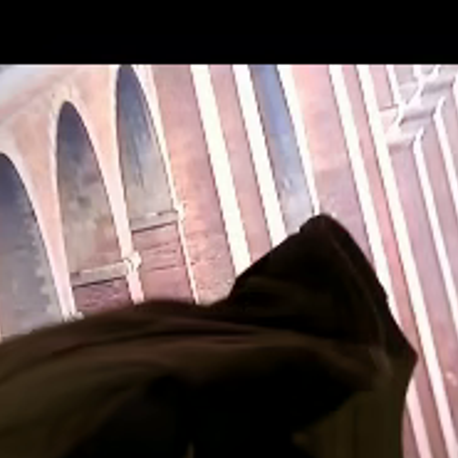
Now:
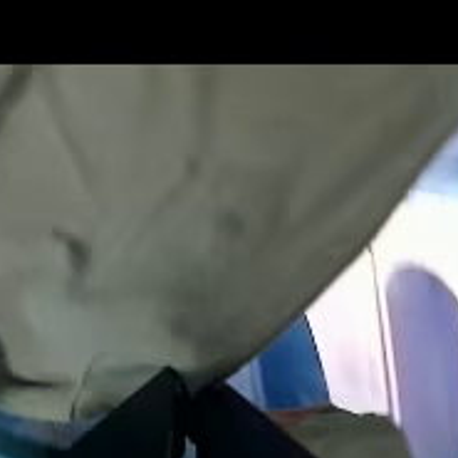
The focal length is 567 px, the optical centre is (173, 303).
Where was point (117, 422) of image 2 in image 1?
on the gripper
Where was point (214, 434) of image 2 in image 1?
on the gripper
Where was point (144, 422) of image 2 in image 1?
on the gripper
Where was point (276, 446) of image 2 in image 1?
on the gripper
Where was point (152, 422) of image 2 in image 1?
on the gripper
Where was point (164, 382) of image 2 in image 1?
on the gripper
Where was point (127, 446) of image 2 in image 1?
on the gripper
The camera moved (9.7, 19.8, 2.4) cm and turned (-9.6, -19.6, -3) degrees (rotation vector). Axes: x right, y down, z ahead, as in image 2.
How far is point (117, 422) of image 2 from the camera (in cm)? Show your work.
Same point in image 1: it moves with the camera, so can't triangulate
Estimated depth ~ 12.2 cm
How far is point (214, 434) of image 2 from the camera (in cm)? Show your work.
Same point in image 1: it moves with the camera, so can't triangulate
Estimated depth ~ 11.9 cm
